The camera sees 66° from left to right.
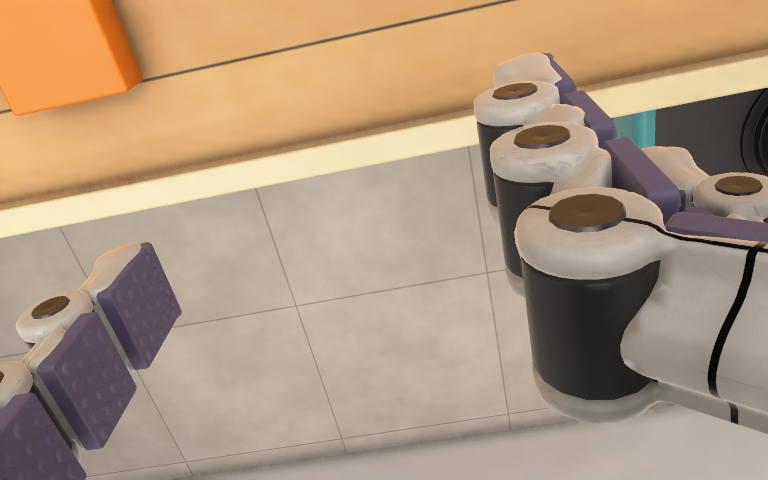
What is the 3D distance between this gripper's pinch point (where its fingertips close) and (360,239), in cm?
101.8

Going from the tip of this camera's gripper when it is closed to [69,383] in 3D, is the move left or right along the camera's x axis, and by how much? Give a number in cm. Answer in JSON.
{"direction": "left", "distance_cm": 6.0}

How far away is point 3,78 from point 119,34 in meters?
0.053

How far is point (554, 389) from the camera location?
2.76 inches

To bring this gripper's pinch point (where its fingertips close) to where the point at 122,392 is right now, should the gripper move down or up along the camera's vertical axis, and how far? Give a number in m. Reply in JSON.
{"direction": "down", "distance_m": 0.034}

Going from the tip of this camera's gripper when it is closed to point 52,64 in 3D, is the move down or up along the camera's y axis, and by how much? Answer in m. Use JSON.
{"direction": "up", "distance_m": 0.074}

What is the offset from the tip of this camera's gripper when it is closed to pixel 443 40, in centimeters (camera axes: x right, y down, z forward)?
(2.7, -9.0, 12.1)

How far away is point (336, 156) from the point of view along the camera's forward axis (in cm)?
28.5

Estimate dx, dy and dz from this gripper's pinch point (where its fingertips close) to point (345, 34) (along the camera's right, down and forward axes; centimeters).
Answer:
(-1.8, -9.2, 11.9)

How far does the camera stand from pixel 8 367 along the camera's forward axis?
0.360 feet

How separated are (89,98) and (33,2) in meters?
0.042

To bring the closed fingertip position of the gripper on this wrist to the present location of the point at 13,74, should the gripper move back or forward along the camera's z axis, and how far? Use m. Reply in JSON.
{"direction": "forward", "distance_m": 0.107}

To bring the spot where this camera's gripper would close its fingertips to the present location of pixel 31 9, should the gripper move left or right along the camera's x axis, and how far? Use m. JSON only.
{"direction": "left", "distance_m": 0.145}

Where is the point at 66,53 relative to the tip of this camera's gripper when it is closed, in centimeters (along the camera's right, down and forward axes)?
(-13.5, -7.8, 10.2)

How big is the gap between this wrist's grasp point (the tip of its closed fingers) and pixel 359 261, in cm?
104.4

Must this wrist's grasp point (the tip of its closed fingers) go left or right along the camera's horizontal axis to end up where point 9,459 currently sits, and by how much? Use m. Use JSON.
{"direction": "left", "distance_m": 0.060}

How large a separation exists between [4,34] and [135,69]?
0.051 metres

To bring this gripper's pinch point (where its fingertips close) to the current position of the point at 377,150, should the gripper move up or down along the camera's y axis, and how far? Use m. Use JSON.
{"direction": "up", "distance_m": 0.042}

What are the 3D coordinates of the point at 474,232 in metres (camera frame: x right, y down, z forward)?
(0.176, -0.015, 1.158)

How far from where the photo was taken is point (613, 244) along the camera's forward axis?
57 millimetres
